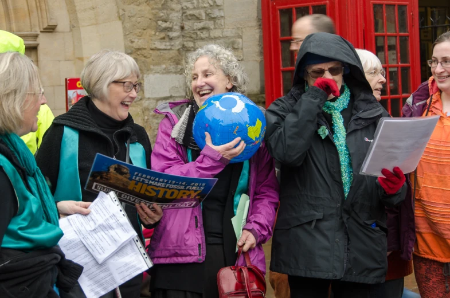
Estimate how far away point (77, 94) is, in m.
5.191
